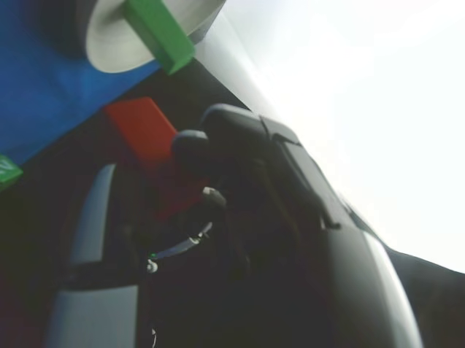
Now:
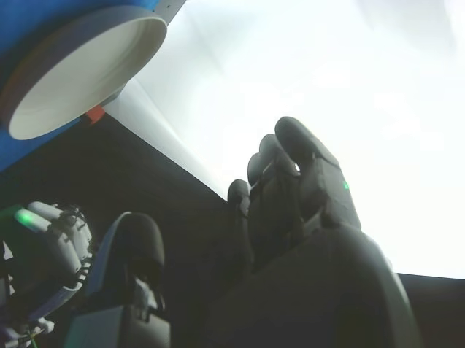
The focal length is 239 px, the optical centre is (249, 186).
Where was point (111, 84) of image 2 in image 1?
[201, 12]
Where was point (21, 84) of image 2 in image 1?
out of view
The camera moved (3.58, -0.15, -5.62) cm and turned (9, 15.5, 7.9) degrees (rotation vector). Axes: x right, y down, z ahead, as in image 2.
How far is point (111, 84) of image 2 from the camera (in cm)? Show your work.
Match in image 1: (201, 12)
Lens distortion: small
Corrected for the turn = (201, 12) rotated by (-9, -15.5, -7.9) degrees = (114, 62)
Parallax in y = 62 - 84 = -22 px
Pixels from centre = 62 - 186 = -124 px
Depth = (focal length · move down - pixels from centre · move ahead) / parallax = (239 · (-0.15) - (-124) · (-5.62)) / (-22) = (-35.85 - 696.88) / (-22) = -732.73 / (-22) = 33.3 cm
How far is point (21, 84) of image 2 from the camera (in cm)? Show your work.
Match in image 1: out of view, so can't triangulate
Depth by eye ≈ 17.6 cm
